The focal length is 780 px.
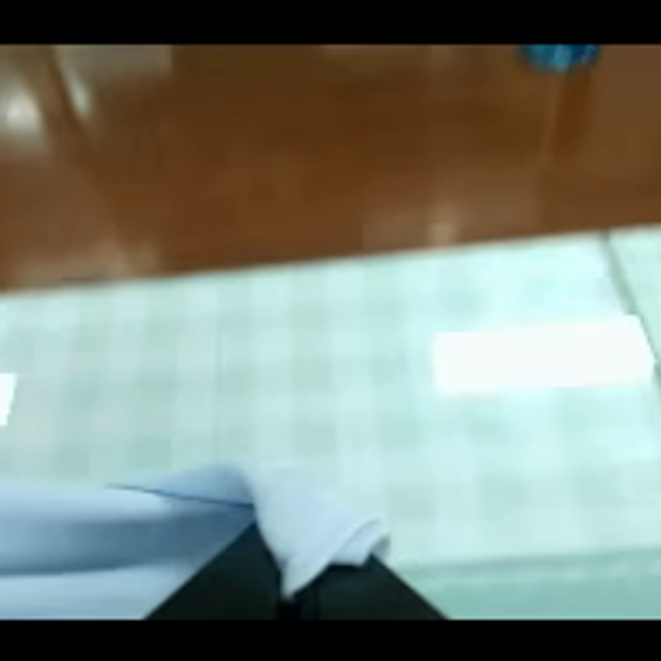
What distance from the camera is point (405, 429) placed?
0.739 m

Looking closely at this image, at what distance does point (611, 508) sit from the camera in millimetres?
670

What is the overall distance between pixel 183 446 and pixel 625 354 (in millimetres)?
434

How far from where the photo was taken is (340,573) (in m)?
0.150

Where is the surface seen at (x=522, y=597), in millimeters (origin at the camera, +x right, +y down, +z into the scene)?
(152, 212, 622)

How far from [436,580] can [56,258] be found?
574 mm

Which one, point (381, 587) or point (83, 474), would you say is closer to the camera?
point (381, 587)

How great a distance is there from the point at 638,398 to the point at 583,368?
0.056 meters

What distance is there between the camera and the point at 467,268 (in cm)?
86.4

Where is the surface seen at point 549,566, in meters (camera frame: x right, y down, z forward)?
(0.177, 0.192, 0.638)

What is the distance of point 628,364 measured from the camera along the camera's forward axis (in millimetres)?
766

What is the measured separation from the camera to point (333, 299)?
84.6 cm

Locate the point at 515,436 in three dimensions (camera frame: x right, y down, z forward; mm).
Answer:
(169, 97, 724)

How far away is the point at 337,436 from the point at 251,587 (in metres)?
0.597

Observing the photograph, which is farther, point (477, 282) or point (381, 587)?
point (477, 282)

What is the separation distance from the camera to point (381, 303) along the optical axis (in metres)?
0.838

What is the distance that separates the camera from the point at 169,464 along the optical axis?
2.375ft

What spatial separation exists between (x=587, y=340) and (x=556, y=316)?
40 mm

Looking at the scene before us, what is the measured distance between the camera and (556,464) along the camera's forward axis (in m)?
0.701

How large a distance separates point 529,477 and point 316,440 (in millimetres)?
193
